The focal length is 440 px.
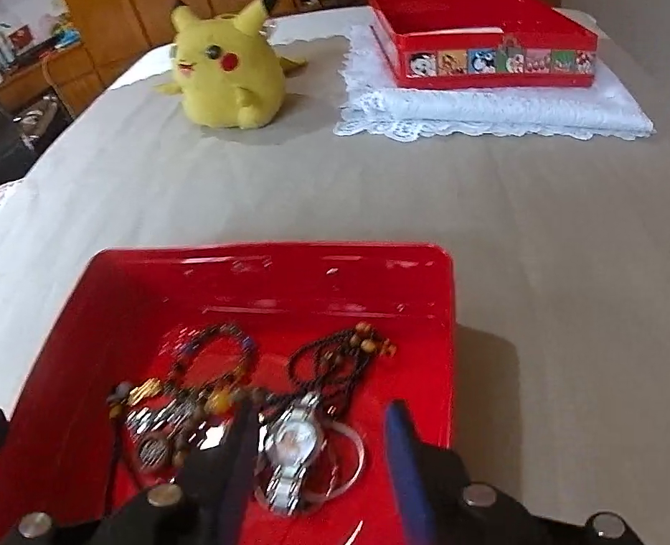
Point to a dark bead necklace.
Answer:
[329, 368]

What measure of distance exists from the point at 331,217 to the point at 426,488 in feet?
0.992

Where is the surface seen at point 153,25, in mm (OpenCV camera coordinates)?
(-847, -1192, 1727)

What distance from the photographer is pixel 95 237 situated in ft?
1.367

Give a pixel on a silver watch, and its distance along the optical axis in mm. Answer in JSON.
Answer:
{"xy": [293, 446], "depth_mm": 218}

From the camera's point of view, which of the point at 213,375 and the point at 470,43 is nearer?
the point at 213,375

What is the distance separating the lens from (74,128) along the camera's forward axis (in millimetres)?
667

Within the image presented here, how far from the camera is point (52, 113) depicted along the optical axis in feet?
6.349

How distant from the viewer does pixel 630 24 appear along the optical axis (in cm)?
119.3

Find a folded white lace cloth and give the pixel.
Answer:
(494, 113)

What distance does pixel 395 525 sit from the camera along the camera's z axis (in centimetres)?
20.1

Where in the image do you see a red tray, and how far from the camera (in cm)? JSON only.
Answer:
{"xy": [250, 256], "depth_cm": 27.0}

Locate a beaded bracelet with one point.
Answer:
(214, 346)

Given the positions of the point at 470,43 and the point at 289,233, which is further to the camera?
the point at 470,43

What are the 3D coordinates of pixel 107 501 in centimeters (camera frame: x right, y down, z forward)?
(-14.8, 14.7, 23.0)

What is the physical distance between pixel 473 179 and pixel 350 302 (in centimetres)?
17.5

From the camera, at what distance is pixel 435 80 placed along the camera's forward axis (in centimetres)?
43.7

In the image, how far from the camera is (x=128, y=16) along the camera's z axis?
1679mm

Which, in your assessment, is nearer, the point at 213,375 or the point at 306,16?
the point at 213,375

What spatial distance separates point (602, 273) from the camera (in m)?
0.282

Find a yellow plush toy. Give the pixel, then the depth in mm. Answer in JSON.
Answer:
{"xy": [229, 73], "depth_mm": 422}

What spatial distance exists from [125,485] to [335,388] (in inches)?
6.04

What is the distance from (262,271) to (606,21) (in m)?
1.981
